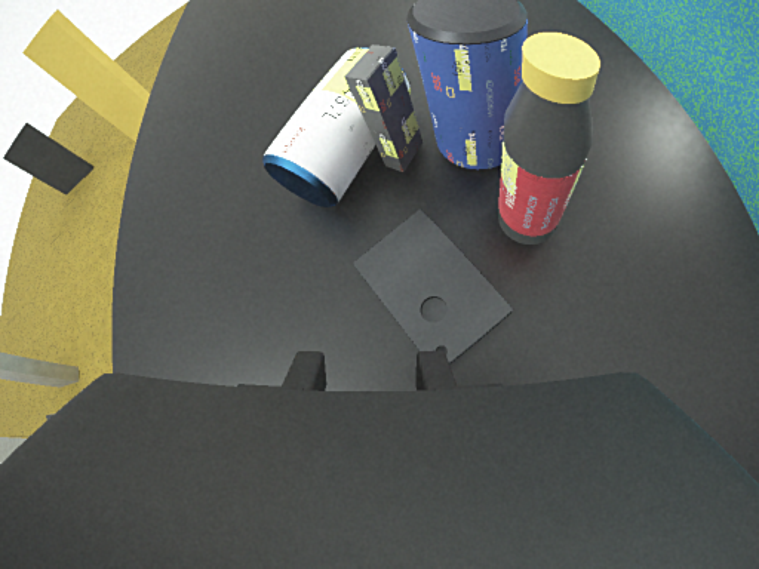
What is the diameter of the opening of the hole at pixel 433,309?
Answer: approx. 1.7 cm
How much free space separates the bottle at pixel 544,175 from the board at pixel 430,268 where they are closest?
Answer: approx. 3.3 cm
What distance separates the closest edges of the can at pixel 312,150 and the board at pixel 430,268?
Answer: approx. 4.2 cm
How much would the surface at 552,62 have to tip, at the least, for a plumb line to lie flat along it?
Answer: approx. 90 deg
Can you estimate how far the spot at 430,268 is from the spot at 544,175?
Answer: approx. 10.1 cm
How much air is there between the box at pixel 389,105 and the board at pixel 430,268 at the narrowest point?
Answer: approx. 4.0 cm
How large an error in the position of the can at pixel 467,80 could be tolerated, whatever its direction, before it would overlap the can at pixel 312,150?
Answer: approx. 2.8 cm
